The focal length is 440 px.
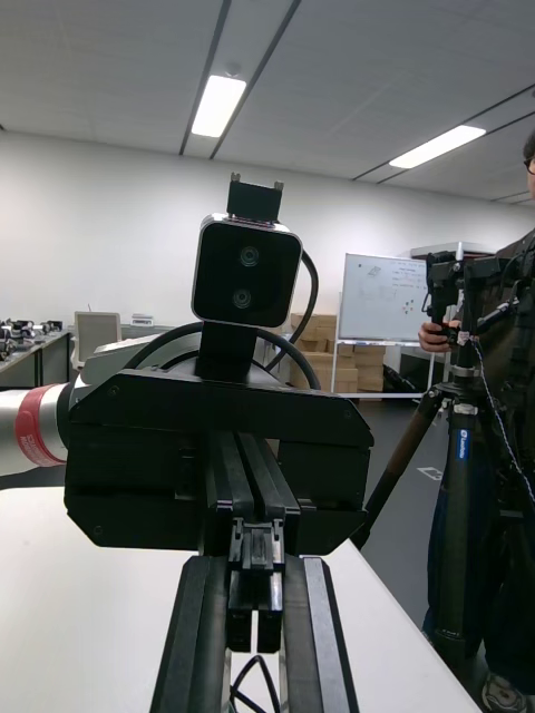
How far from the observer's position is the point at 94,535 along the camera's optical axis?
0.15 metres

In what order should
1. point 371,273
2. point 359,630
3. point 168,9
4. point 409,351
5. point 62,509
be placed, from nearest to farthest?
1. point 359,630
2. point 62,509
3. point 168,9
4. point 371,273
5. point 409,351

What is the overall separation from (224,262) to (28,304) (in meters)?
5.12

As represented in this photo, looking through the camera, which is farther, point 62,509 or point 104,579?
point 62,509

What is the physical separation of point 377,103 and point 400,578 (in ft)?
11.45

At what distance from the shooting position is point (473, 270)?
34.69 inches

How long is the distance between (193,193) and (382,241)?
2444 millimetres

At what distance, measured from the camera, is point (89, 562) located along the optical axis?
72.8 centimetres

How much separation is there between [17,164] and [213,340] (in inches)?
209.88

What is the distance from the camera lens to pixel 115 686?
0.50m

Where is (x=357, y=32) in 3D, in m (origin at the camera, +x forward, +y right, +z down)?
(2.704, 0.599, -2.031)

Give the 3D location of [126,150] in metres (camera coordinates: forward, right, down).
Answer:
(4.726, -1.464, -2.249)

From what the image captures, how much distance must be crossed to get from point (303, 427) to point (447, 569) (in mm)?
852

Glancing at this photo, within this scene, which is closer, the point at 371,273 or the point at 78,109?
the point at 78,109

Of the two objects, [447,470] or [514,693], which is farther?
[514,693]

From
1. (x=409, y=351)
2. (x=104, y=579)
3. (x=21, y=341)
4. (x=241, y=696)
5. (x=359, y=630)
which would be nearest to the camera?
(x=241, y=696)

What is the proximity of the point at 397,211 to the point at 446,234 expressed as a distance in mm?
794

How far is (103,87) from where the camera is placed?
3496mm

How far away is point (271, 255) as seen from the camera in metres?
0.17

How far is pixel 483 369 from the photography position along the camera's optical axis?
861 millimetres

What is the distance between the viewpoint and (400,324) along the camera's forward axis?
490.0 centimetres

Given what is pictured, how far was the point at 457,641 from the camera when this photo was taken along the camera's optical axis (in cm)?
79.0

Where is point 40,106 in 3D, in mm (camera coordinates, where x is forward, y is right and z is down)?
(3876, -1974, -2252)
